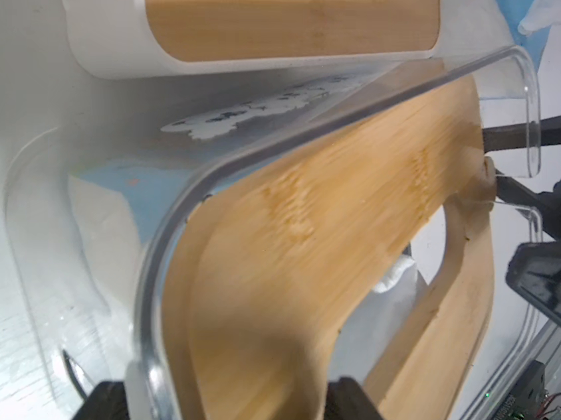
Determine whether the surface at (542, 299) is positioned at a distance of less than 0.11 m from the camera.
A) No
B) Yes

A

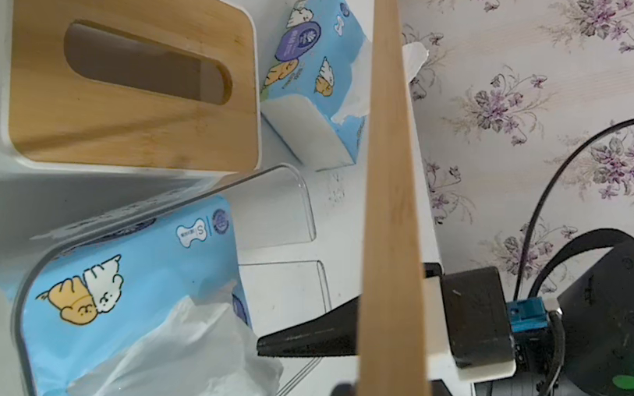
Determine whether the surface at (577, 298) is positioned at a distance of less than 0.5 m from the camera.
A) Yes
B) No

A

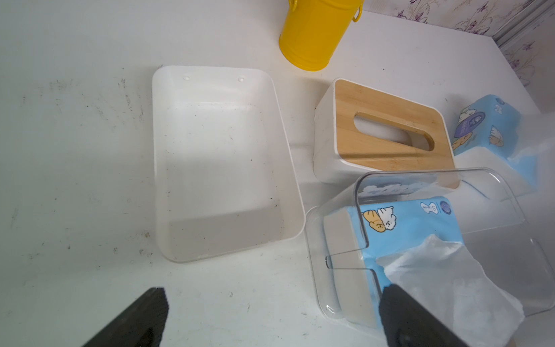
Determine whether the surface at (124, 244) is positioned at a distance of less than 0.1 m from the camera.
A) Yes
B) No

B

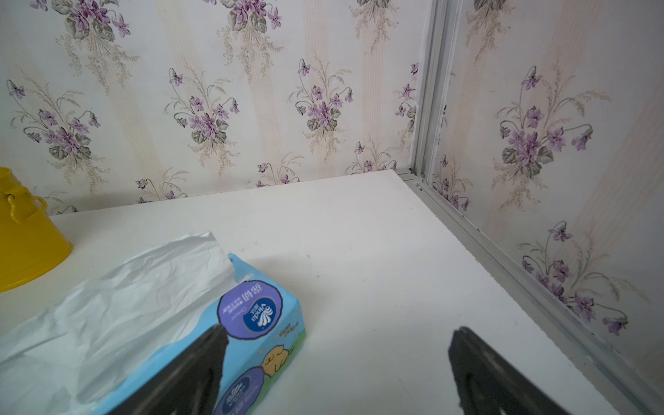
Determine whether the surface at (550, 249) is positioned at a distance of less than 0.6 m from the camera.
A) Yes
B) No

A

